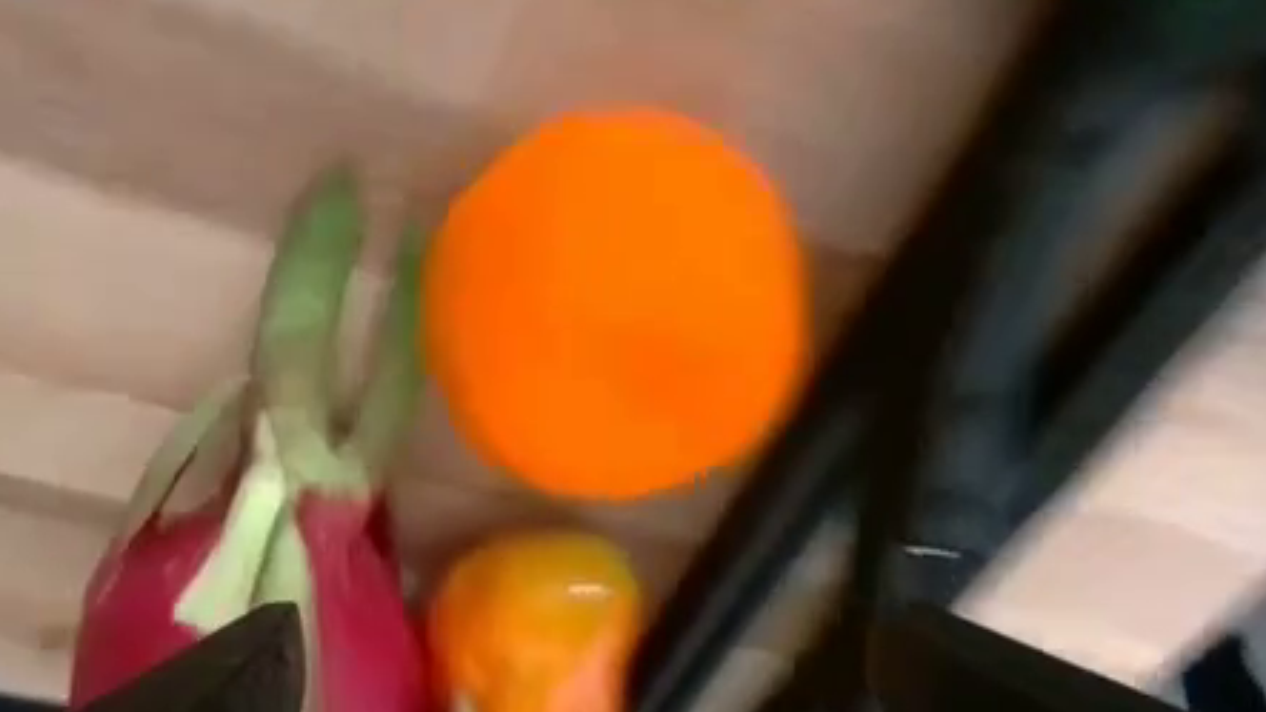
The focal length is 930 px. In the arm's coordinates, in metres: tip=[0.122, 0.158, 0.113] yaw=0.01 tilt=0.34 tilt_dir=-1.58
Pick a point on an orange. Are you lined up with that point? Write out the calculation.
Orange: pixel (615, 301)
Where the gripper would land: (572, 285)
Offset right in the image ≈ 0.008 m
Offset up in the image ≈ -0.003 m
Image right, in the arm's axes = (cos(yaw), sin(yaw)) = (cos(0.01), sin(0.01)) = (1.000, 0.010)
Image up, in the arm's axes = (-sin(yaw), cos(yaw)) = (-0.010, 1.000)
Move = offset right × image right + offset up × image up = 0.008 × (1.000, 0.010) + (-0.003) × (-0.010, 1.000) = (0.008, -0.003) m
Goal = tip + move = (0.122, 0.158) + (0.008, -0.003) = (0.130, 0.155) m
Distance to move = √(0.008² + (-0.003)²) = 0.009 m
Lined up (within 0.02 m)? 0.009 < 0.02, so yes
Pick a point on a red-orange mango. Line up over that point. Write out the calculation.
Red-orange mango: pixel (524, 687)
Where the gripper would land: (572, 285)
Offset right in the image ≈ -0.008 m
Offset up in the image ≈ -0.114 m
Image right, in the arm's axes = (cos(yaw), sin(yaw)) = (cos(0.01), sin(0.01)) = (1.000, 0.010)
Image up, in the arm's axes = (-sin(yaw), cos(yaw)) = (-0.010, 1.000)
Move = offset right × image right + offset up × image up = -0.008 × (1.000, 0.010) + (-0.114) × (-0.010, 1.000) = (-0.007, -0.114) m
Goal = tip + move = (0.122, 0.158) + (-0.007, -0.114) = (0.115, 0.044) m
Distance to move = √((-0.007)² + (-0.114)²) = 0.114 m
Lined up to begin with (within 0.02 m)? 0.114 ≥ 0.02, so no
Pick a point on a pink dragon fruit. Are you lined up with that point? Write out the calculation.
Pink dragon fruit: pixel (358, 667)
Where the gripper would land: (572, 285)
Offset right in the image ≈ -0.047 m
Offset up in the image ≈ -0.089 m
Image right, in the arm's axes = (cos(yaw), sin(yaw)) = (cos(0.01), sin(0.01)) = (1.000, 0.010)
Image up, in the arm's axes = (-sin(yaw), cos(yaw)) = (-0.010, 1.000)
Move = offset right × image right + offset up × image up = -0.047 × (1.000, 0.010) + (-0.089) × (-0.010, 1.000) = (-0.046, -0.089) m
Goal = tip + move = (0.122, 0.158) + (-0.046, -0.089) = (0.076, 0.069) m
Distance to move = √((-0.046)² + (-0.089)²) = 0.100 m
Lined up (within 0.02 m)? 0.100 ≥ 0.02, so no
